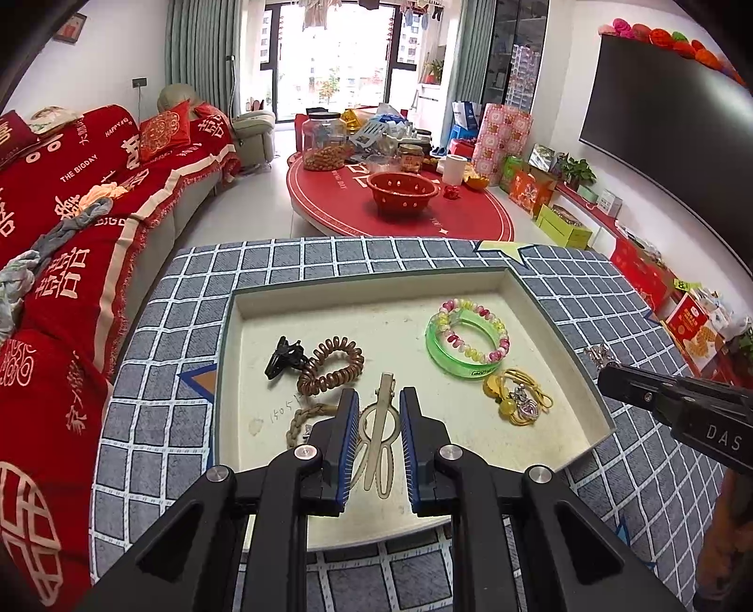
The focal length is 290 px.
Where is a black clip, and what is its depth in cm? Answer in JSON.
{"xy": [288, 356], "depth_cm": 21.3}
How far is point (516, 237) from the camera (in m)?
1.605
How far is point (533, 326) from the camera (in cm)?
27.1
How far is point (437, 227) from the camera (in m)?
0.666
